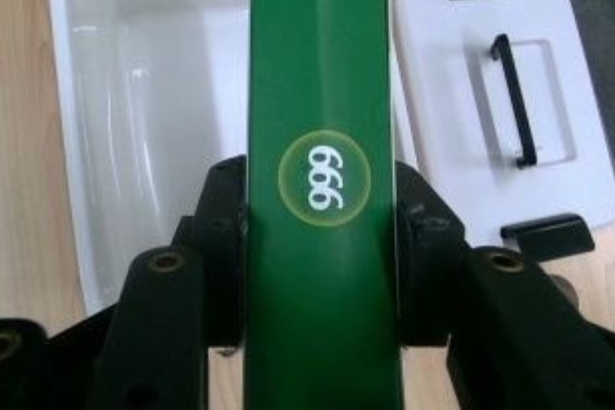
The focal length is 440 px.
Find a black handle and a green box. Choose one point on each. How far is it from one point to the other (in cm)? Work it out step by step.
Black handle: pixel (499, 51), depth ≈ 33.0 cm
Green box: pixel (323, 357), depth ≈ 8.0 cm
Offset across the image ≈ 20.7 cm
Depth offset = 33.0 - 8.0 = 25.0 cm
Total distance = sqrt(offset across the image^2 + depth offset^2) = sqrt(20.7^2 + 25.0^2) = 32.5 cm
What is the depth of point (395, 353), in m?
0.08
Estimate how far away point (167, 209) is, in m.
0.34
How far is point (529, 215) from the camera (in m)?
0.35
